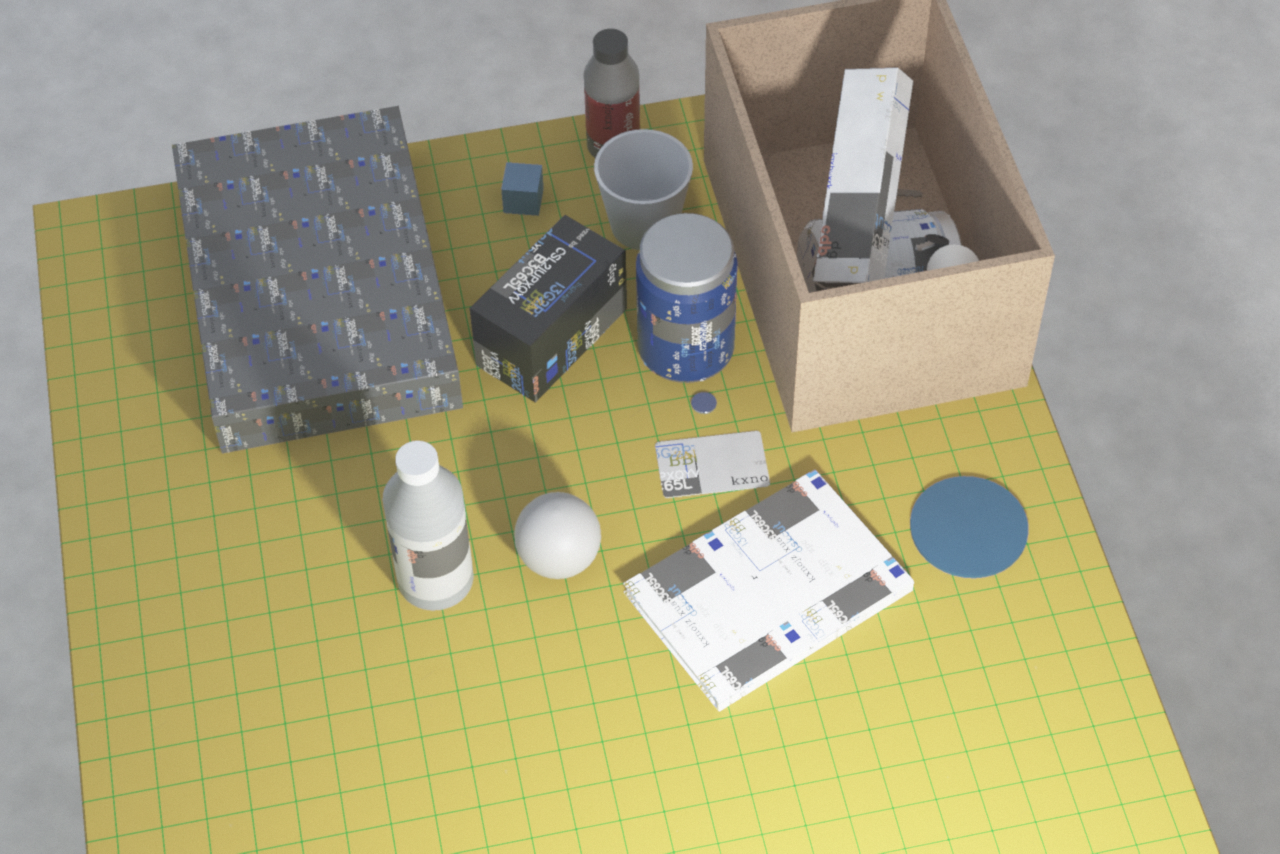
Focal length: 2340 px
[request] Camera-to-point (656, 23) range? Roughly is fine. Tell me briefly.
[reply] Its depth is about 3.1 m.
[request] Point (656, 23) to point (491, 292), how far? Roughly is fine. Tell me briefly.
[reply] approx 1.3 m
[request] What's the z-distance of the cup at (642, 181) from the camera? Roughly is fine. Tell me briefly.
[reply] Its depth is about 2.0 m.
[request] Which of point (651, 96) and the bottle at (610, 90) is at the front, depth-wise? Tell me briefly.
[reply] The nearer one is the bottle at (610, 90).
[request] At what distance from the camera does the box at (313, 280) appear? Roughly is fine. Tell me briefly.
[reply] Around 1.9 m.
[request] Depth comparison between the book at (767, 589) and point (1004, 122): which is farther? Tell me briefly.
[reply] The farther one is point (1004, 122).
